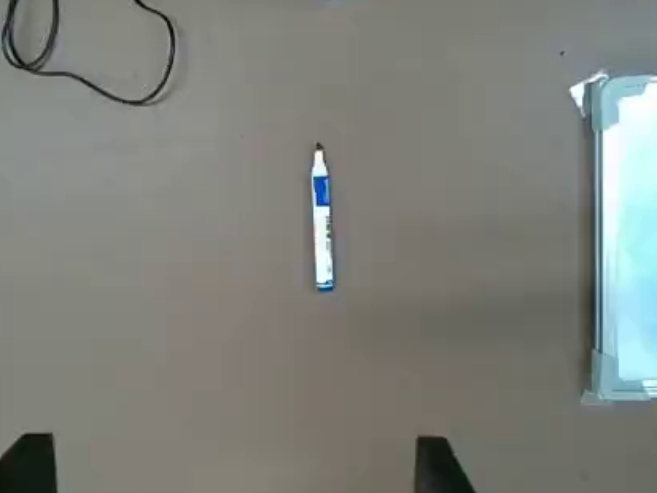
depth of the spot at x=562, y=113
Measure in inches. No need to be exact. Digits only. 23
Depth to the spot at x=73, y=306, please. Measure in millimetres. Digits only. 582
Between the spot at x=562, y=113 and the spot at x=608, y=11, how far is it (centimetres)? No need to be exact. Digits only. 10
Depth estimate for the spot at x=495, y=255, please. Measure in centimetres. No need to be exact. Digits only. 59
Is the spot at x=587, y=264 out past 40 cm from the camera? Yes.
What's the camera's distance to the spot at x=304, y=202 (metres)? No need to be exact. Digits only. 0.58
